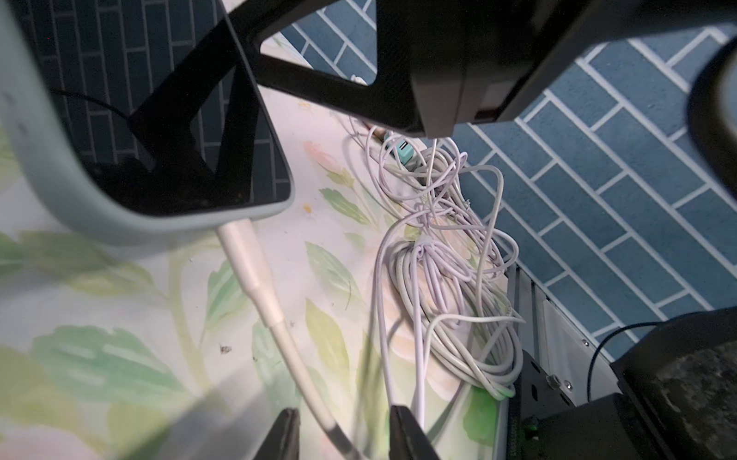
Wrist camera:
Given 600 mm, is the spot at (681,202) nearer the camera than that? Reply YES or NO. YES
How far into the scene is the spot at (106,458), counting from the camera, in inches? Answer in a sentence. Seen from the camera, the spot at (106,458) lies at a depth of 3.4 in.
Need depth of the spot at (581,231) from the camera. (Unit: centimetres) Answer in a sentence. The spot at (581,231) lies at roughly 46.1 cm from the camera.
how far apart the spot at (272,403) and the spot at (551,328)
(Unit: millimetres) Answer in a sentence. Going straight from the spot at (272,403) to the spot at (551,328) covers 395 mm.
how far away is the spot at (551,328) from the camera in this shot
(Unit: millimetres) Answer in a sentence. From the viewpoint of this photo, the spot at (551,328) is 412 mm away.
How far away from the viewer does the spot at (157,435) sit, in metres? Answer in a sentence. The spot at (157,435) has a depth from the camera of 0.098 m.
